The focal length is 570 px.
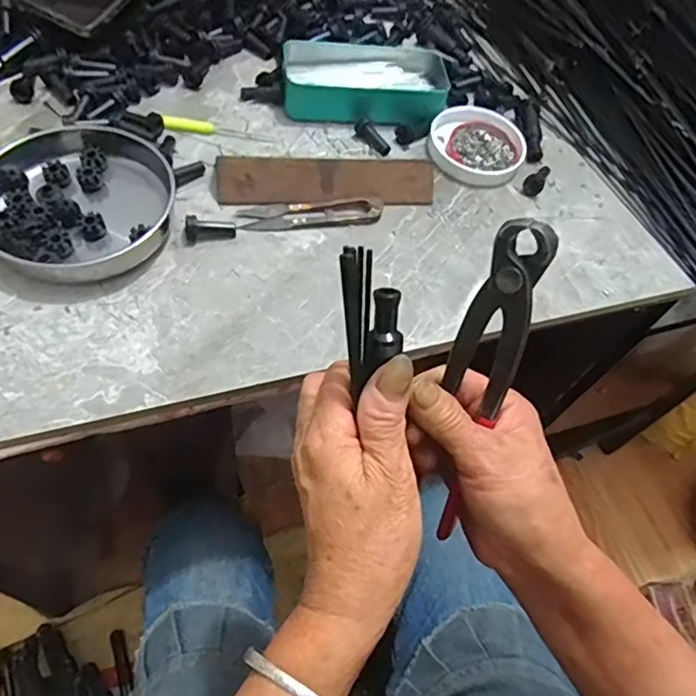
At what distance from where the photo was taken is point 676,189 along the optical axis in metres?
0.55

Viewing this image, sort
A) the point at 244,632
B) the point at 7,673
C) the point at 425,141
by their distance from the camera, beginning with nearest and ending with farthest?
the point at 244,632, the point at 425,141, the point at 7,673

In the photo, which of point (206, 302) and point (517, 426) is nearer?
point (517, 426)

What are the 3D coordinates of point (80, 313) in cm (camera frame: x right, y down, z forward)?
(-18.7, -2.4, 40.3)

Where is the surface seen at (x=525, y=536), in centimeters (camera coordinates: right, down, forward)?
(8.7, 9.3, 27.4)

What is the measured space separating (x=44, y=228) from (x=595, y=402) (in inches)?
58.30

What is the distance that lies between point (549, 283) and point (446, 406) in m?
0.24

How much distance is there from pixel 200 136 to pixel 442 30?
312mm

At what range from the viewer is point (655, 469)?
134.4 centimetres

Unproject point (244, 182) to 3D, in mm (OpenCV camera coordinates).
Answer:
(-85, -134, 480)

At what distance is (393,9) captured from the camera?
667mm

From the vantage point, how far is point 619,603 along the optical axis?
28.1cm

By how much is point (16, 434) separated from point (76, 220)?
17.0 cm

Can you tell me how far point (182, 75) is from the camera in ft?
1.83

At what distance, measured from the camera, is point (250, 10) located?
0.62 metres

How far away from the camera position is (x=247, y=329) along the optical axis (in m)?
0.41

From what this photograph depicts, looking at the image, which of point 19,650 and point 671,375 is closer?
point 19,650

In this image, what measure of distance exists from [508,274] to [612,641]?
7.67 inches

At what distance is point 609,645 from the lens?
285 millimetres

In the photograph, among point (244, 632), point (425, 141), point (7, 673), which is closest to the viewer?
point (244, 632)

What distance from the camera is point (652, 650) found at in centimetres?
28.2

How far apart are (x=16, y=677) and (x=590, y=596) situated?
0.93 meters

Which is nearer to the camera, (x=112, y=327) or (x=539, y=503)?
(x=539, y=503)
